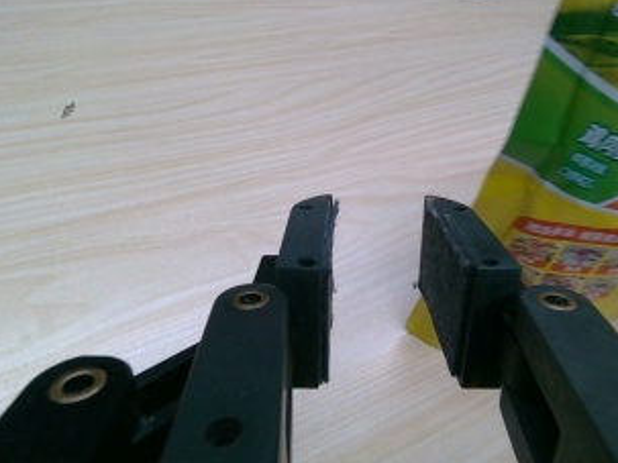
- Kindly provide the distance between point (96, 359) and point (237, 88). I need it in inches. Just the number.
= 10.9
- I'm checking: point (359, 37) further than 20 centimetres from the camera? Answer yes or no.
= Yes.
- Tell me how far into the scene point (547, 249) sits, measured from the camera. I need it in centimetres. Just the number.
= 15.0
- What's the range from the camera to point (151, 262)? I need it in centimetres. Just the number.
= 21.7
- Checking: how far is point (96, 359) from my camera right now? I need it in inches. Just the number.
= 2.6
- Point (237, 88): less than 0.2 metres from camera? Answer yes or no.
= No.
